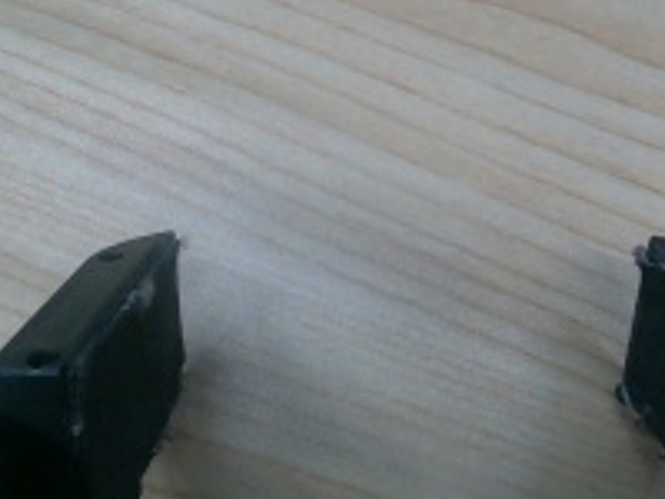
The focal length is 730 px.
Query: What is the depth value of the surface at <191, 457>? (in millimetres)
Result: 101 mm from the camera.
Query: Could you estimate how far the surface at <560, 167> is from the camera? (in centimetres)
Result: It's roughly 12.6 cm from the lens.
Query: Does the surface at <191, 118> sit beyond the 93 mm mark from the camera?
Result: yes
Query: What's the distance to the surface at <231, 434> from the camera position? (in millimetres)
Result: The surface at <231, 434> sits about 103 mm away.
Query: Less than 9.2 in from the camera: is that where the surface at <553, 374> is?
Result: yes
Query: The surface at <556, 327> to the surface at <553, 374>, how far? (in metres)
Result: They're about 0.008 m apart.
